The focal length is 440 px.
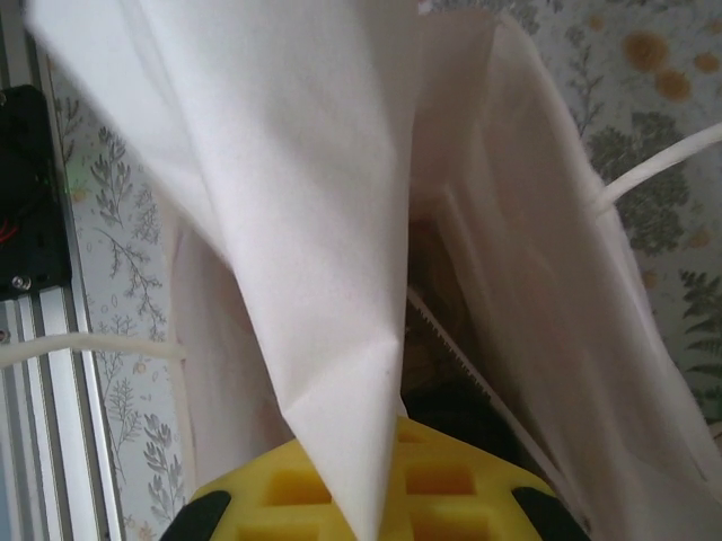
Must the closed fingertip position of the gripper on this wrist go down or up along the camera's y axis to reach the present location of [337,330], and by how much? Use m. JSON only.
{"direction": "up", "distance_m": 0.028}

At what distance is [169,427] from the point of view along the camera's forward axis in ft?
1.20

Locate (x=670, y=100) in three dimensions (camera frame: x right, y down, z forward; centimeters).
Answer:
(27.7, -15.3, 39.3)

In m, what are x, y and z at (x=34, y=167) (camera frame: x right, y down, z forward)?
(-0.296, -0.092, 0.391)

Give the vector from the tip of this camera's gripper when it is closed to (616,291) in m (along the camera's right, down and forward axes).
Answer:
(0.072, -0.029, 0.033)

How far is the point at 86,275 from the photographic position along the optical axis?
390 mm

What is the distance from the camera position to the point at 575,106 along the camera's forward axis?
0.40 metres

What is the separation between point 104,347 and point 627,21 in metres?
0.56

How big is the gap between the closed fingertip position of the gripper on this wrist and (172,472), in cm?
33.7

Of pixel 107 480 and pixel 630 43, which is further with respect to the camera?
pixel 630 43

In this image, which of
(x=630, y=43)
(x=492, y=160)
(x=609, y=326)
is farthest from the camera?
(x=630, y=43)

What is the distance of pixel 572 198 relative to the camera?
13.1 centimetres

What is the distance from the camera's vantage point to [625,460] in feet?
0.51

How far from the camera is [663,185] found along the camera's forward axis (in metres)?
0.38

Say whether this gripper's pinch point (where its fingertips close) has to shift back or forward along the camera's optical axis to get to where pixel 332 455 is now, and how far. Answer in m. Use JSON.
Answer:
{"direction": "back", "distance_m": 0.037}

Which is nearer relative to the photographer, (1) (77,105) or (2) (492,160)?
(2) (492,160)

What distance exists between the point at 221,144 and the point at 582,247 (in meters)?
0.12

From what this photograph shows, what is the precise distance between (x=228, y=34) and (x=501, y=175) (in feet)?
0.47

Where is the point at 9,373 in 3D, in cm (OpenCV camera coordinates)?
(-30.8, 9.0, 37.8)

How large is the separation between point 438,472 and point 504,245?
0.485ft

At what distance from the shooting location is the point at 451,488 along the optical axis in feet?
0.23

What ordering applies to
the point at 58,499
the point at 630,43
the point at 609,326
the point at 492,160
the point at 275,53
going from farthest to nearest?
the point at 630,43
the point at 58,499
the point at 492,160
the point at 609,326
the point at 275,53

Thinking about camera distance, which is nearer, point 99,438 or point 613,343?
point 613,343

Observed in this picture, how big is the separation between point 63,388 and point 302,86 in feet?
1.39

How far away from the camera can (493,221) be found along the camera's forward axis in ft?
0.67

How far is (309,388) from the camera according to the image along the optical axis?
0.188ft

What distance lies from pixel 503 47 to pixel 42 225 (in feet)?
1.37
